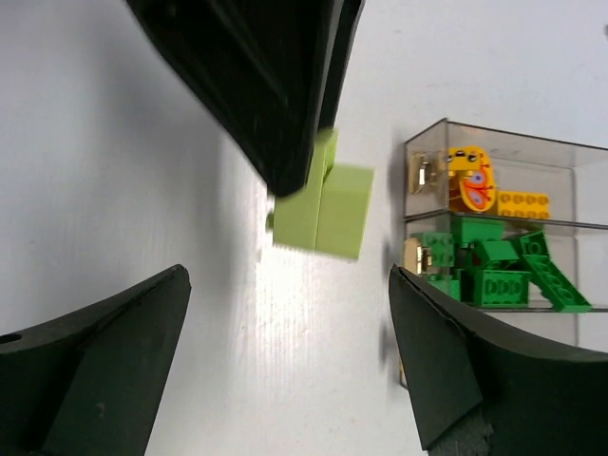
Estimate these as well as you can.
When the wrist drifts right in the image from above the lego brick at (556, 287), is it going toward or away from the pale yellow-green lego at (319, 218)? away from
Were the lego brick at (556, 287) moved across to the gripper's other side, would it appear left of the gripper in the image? yes
